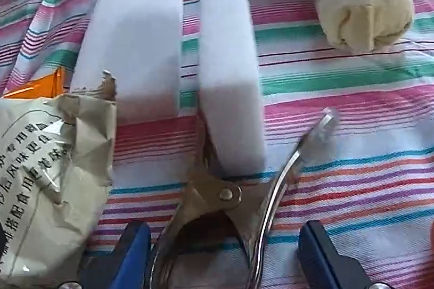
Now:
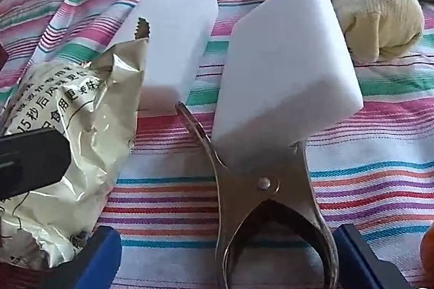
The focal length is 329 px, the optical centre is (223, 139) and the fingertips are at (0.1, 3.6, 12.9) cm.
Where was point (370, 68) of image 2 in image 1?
[365, 58]
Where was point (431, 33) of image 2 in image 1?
[418, 18]
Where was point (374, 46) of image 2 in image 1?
[369, 37]
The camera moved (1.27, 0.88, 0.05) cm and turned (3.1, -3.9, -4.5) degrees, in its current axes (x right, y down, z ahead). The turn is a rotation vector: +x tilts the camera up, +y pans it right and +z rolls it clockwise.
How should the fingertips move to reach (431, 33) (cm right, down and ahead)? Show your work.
Same point in image 1: (418, 18)
Lens distortion: large, but it has little effect on this depth
With the camera's turn undone = (418, 18) rotated by (-3.1, 3.9, 4.5) degrees = (454, 50)
Disparity in x = 454 - 431 = 23 px
Pixels from centre = 454 - 223 = 231 px
Depth = (focal length * move right - pixels from centre * move ahead) / disparity = (329 * 1.27 - 231 * 0.05) / 23 = (417.83 - 11.55) / 23 = 406.28 / 23 = 17.7 cm
Right of the camera ≈ 13.7 cm
Down from the camera ≈ -7.0 cm
Offset = (right, down, depth) - fingertips = (13.7, -7.0, 17.7) - (0.1, 3.6, 12.9) = (13.6, -10.6, 4.8) cm
Between the fingers? no
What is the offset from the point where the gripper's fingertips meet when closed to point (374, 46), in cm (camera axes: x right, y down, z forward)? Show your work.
Same point in image 1: (369, 37)
Lens distortion: large, but it has little effect on this depth
With the camera's turn undone = (369, 37) rotated by (-3.1, 3.9, 4.5) degrees = (401, 66)
Disparity in x = 401 - 374 = 27 px
Pixels from centre = 401 - 223 = 178 px
Depth = (focal length * move right - pixels from centre * move ahead) / disparity = (329 * 1.27 - 178 * 0.05) / 27 = (417.83 - 8.9) / 27 = 408.93 / 27 = 15.1 cm
Right of the camera ≈ 7.7 cm
Down from the camera ≈ -4.8 cm
Offset = (right, down, depth) - fingertips = (7.7, -4.8, 15.1) - (0.1, 3.6, 12.9) = (7.6, -8.4, 2.2) cm
Between the fingers? no
